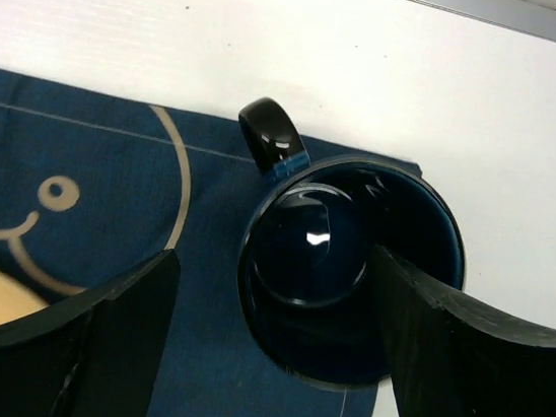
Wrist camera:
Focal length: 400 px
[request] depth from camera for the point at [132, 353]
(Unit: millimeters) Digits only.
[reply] 106
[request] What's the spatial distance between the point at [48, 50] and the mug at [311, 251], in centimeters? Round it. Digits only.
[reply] 17
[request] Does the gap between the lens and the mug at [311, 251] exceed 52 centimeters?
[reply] no
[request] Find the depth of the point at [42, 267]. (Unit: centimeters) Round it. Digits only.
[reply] 21
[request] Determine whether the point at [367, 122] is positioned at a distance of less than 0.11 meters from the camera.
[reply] no
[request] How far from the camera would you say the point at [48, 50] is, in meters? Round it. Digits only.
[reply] 0.21
